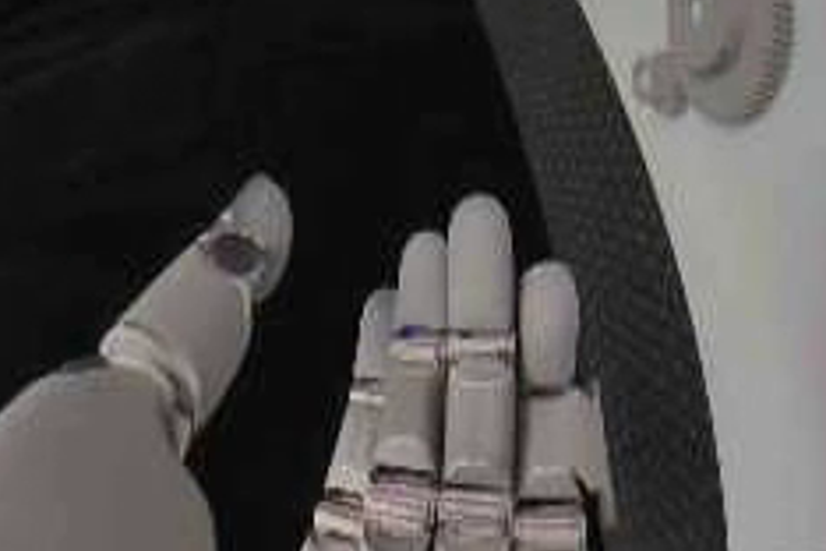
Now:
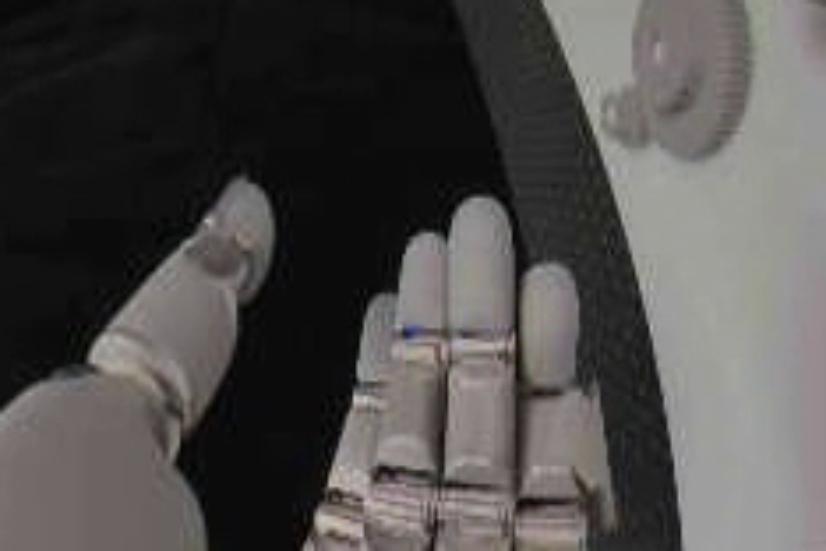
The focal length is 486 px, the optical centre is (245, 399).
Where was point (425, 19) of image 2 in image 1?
[432, 2]
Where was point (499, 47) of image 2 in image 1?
[515, 21]
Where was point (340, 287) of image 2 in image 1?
[343, 285]
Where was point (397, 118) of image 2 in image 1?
[406, 102]
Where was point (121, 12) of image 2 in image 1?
[124, 5]
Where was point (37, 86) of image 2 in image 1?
[39, 82]
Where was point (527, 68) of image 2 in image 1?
[546, 41]
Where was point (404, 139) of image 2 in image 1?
[414, 124]
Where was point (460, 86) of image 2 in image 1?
[470, 69]
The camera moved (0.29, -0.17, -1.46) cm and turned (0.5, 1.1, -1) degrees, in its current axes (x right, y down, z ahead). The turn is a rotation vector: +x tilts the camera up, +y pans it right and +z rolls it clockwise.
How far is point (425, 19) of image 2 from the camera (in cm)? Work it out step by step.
Match in image 1: (432, 2)
Lens distortion: too large to triangulate
Depth ≈ 72.6 cm
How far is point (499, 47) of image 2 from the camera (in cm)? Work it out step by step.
Match in image 1: (515, 21)
Lens distortion: too large to triangulate
Depth ≈ 29.3 cm
